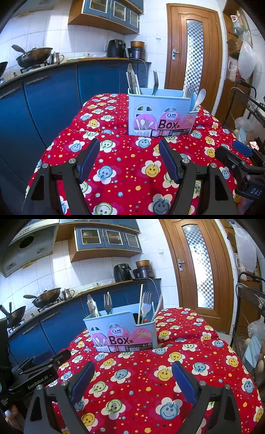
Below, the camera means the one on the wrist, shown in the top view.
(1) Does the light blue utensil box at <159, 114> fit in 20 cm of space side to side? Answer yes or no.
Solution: Yes.
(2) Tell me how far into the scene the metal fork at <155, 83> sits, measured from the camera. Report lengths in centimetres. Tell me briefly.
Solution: Roughly 24.0 cm from the viewpoint.
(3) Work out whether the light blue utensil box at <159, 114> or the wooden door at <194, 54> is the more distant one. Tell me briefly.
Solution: The wooden door.
